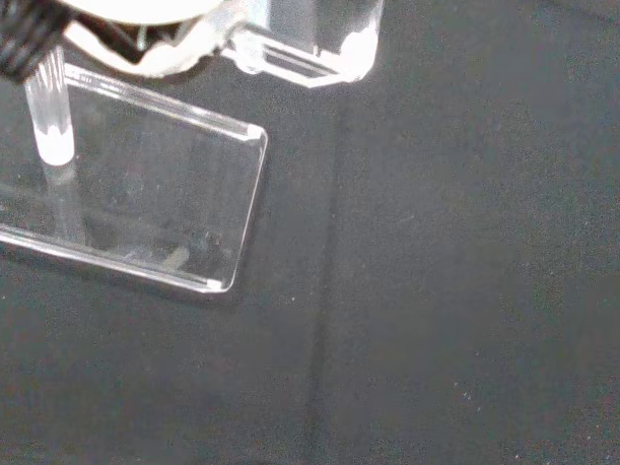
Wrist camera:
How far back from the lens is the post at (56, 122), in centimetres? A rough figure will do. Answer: 27 cm
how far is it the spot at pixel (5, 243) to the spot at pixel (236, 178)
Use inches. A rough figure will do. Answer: 5 in
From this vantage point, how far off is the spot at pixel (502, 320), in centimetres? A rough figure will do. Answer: 36 cm
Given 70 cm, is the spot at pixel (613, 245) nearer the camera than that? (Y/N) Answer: Y
